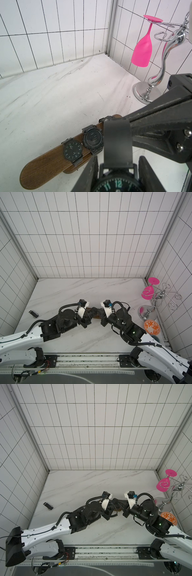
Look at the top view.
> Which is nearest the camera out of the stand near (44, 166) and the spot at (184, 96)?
Should be the spot at (184, 96).
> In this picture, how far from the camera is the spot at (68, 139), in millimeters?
269 mm.
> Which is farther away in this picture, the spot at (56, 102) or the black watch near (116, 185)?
The spot at (56, 102) lies farther out.
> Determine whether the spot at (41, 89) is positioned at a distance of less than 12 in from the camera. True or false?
false
